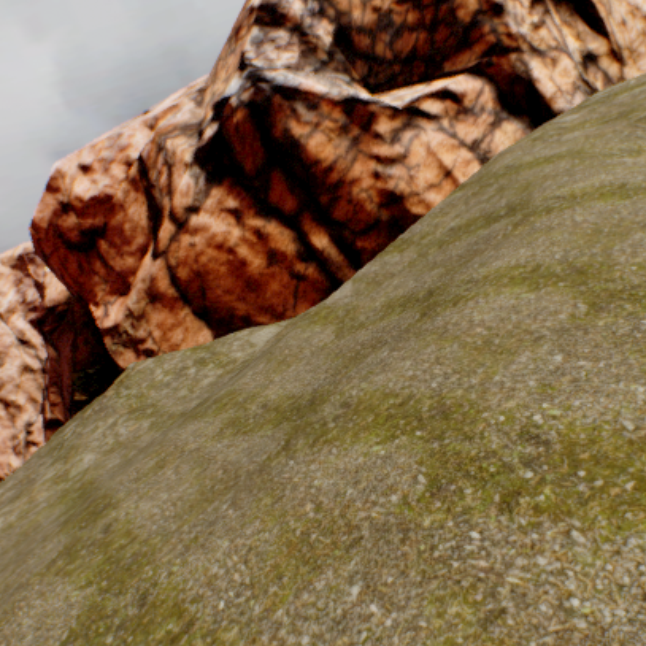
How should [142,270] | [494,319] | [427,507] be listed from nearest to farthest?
[427,507], [494,319], [142,270]

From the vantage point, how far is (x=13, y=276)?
5696 centimetres

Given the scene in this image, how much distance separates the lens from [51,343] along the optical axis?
1382 inches

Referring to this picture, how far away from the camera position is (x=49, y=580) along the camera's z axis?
7.26 metres

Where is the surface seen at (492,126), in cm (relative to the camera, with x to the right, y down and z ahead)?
(623, -703, 1856)

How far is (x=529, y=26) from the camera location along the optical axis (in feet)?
61.3

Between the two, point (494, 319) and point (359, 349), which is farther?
point (359, 349)

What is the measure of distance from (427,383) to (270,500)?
224 cm

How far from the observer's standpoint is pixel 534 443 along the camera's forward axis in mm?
4005

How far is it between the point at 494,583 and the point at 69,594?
575cm

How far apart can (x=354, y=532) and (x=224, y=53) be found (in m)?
24.9

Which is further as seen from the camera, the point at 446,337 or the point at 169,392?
the point at 169,392

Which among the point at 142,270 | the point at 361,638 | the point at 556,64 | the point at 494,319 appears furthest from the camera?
the point at 142,270

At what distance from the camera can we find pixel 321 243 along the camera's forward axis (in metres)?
20.4

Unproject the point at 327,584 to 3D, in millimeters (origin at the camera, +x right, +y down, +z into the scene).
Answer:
(45, 2022, 3742)

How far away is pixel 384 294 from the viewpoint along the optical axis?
11.5 metres

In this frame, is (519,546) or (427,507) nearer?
(519,546)

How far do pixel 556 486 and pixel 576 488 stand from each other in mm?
149

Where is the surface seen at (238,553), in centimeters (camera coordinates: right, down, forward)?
(-80, 225, 487)

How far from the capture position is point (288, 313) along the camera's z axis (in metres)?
21.6

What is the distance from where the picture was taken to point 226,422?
980 cm

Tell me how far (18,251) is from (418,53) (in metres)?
50.8

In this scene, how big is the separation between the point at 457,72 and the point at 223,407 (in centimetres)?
1523
